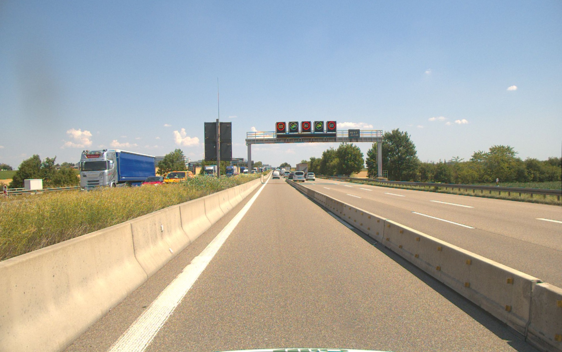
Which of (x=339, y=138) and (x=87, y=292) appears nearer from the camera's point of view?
(x=87, y=292)

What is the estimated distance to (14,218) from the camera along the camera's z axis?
5.29 m

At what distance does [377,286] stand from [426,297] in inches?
28.0

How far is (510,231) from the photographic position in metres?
13.0

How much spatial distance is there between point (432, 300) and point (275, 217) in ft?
37.1

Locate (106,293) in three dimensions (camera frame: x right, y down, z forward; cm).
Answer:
(-202, 129, 532)

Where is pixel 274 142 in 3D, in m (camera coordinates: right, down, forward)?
(-1.60, -4.45, 71.83)

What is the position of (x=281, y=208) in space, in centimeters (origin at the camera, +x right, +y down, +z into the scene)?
(-21, 152, 2162)

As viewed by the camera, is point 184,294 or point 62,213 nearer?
point 184,294

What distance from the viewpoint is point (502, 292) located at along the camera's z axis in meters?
5.11

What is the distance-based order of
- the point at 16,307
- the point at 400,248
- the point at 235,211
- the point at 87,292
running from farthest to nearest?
the point at 235,211 → the point at 400,248 → the point at 87,292 → the point at 16,307

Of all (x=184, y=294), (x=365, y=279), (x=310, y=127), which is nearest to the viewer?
(x=184, y=294)

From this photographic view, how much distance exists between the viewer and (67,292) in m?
4.56

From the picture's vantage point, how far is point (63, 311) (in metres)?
4.31

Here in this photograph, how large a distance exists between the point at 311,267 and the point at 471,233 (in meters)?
6.44

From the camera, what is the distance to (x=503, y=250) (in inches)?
389

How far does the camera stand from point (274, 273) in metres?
7.38

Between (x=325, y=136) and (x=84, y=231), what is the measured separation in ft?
216

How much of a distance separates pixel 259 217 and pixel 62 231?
11.1 metres

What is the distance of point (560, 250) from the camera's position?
31.9 ft

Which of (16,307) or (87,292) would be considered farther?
(87,292)

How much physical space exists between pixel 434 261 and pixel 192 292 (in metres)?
3.66

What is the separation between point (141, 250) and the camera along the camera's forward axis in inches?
277
